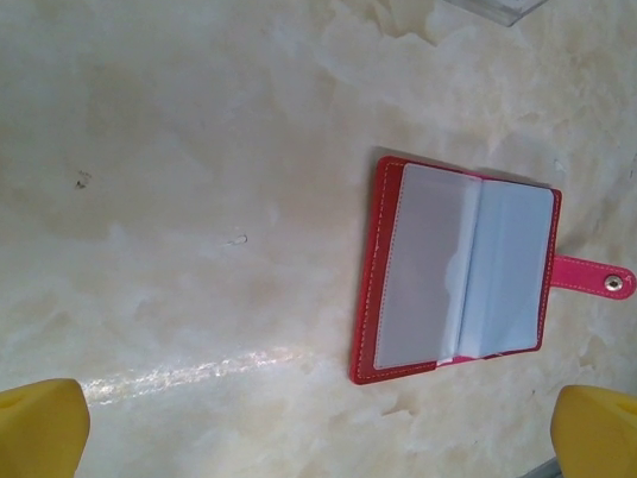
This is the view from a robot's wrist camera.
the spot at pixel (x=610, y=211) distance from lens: 35.4cm.
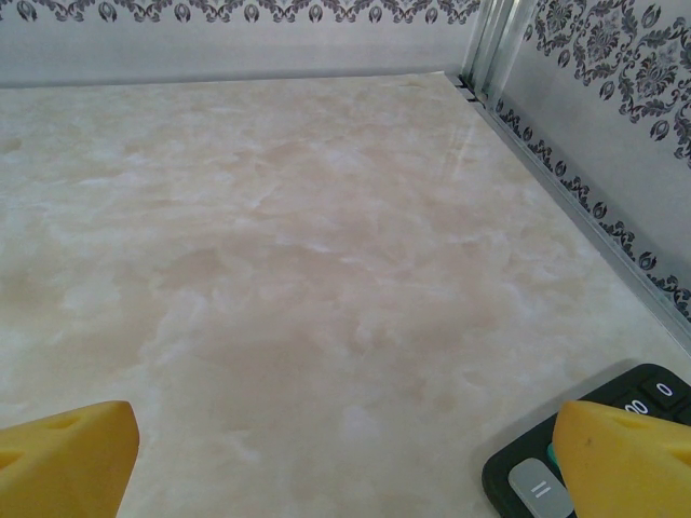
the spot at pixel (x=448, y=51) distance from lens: 45.4cm.
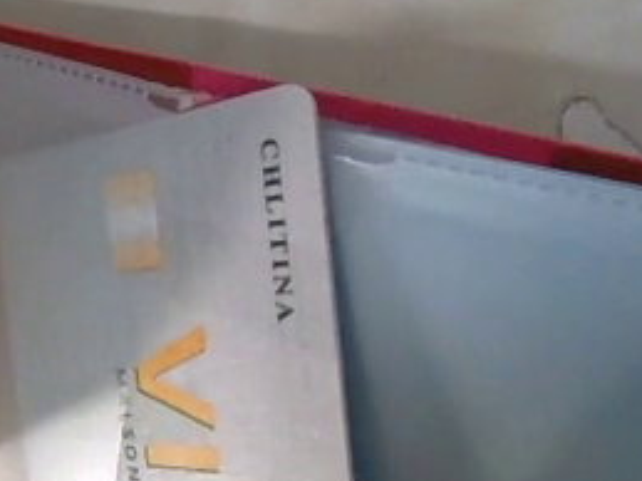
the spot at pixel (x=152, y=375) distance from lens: 11.8cm.
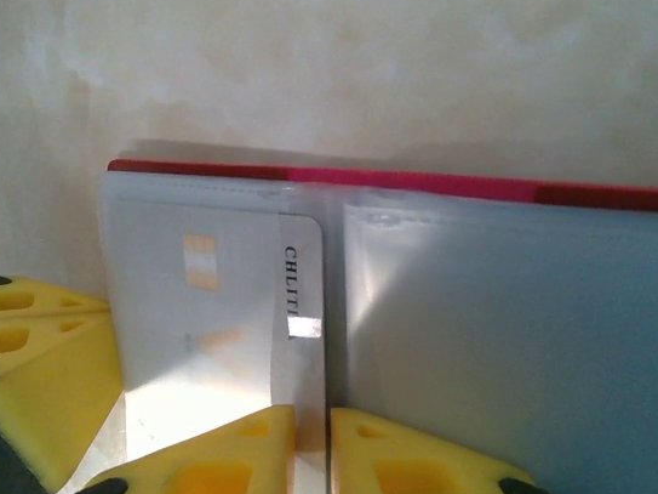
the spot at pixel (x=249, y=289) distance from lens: 9.2cm.
